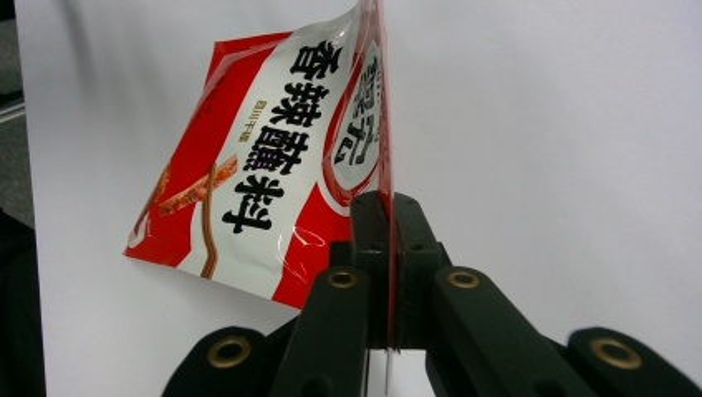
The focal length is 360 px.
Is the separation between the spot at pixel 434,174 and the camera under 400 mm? yes
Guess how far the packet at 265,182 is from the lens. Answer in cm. approx. 17 cm
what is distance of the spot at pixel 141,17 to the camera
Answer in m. approx. 0.28 m
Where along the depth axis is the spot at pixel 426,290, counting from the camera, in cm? approx. 8 cm
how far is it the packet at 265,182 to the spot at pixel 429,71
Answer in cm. approx. 15 cm
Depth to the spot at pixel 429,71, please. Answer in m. approx. 0.25 m
